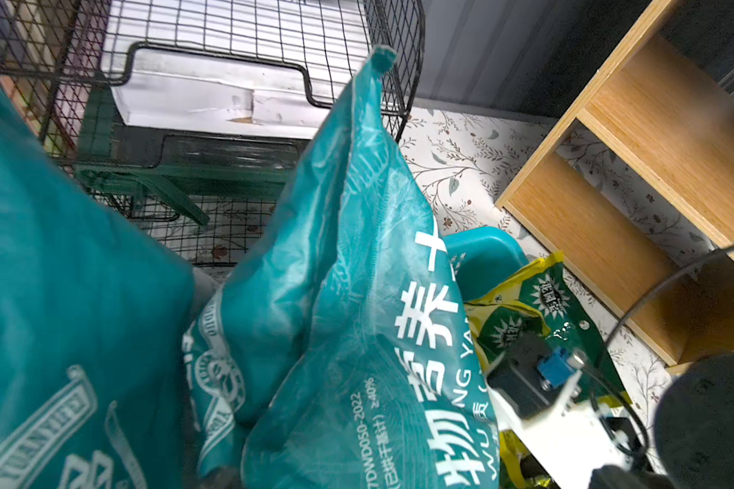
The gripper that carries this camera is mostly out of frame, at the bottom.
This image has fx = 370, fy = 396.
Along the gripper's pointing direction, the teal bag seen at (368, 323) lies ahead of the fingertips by 71 mm.
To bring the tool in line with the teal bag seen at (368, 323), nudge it left.
